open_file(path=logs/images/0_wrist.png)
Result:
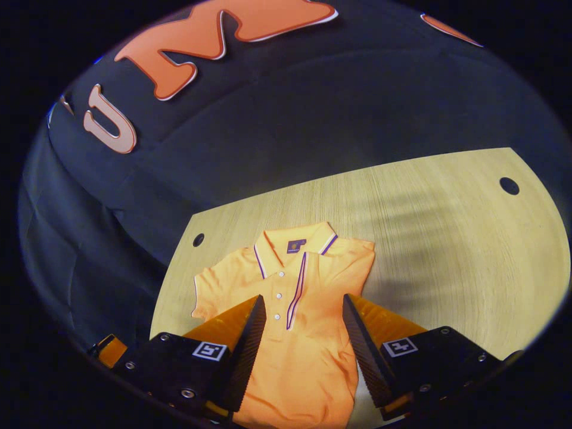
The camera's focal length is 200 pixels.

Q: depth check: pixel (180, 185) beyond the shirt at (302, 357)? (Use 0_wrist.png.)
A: Yes
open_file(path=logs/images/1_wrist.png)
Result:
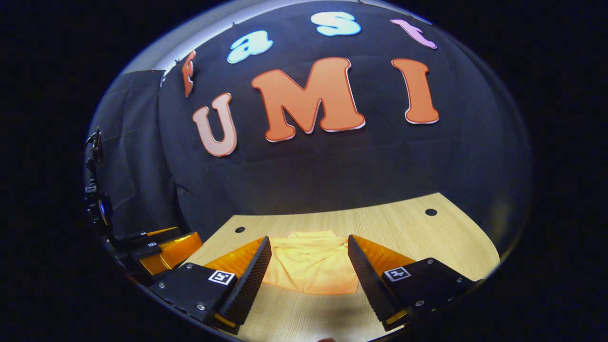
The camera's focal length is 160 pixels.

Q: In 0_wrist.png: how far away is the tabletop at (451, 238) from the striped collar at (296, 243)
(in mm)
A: Looks like 292mm.
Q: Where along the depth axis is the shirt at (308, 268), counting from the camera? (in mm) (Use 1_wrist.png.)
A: Roughly 345mm.
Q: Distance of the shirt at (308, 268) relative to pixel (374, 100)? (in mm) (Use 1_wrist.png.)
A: 624mm or so.
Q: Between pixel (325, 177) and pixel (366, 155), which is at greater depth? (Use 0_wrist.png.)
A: pixel (325, 177)
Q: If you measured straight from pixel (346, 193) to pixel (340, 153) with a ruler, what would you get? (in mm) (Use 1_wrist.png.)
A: roughly 196mm
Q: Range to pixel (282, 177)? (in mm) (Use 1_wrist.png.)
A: 628mm, roughly.
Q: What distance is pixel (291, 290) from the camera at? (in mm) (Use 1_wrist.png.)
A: Approximately 274mm.
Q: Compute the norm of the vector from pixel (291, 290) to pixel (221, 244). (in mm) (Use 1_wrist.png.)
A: approx 389mm
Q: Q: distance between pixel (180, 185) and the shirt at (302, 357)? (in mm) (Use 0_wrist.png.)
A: 604mm or so.
